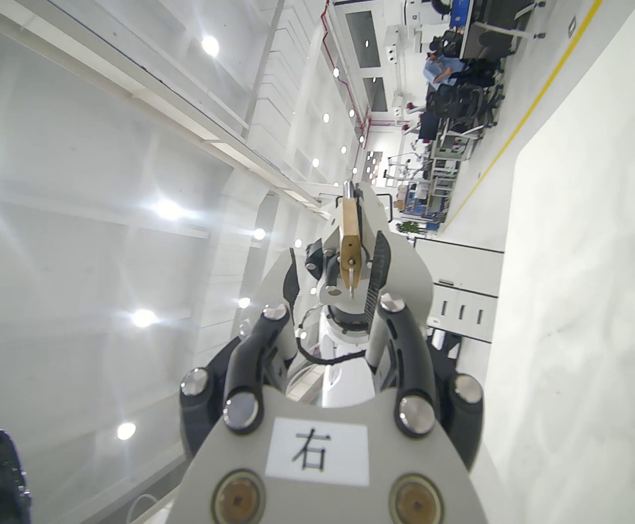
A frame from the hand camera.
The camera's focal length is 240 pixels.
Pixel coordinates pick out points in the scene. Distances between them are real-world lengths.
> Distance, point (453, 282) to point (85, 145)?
403 cm
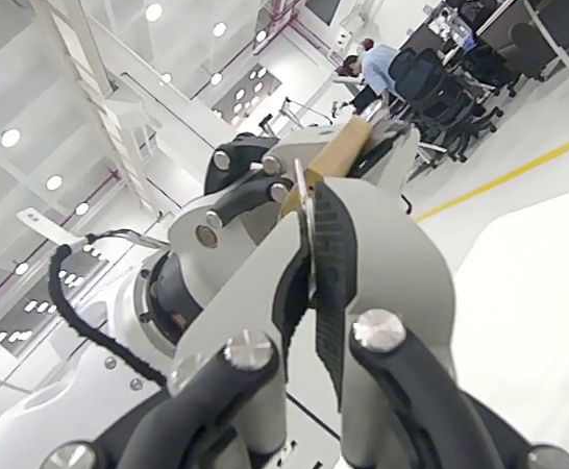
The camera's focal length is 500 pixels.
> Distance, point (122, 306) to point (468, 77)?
497 cm
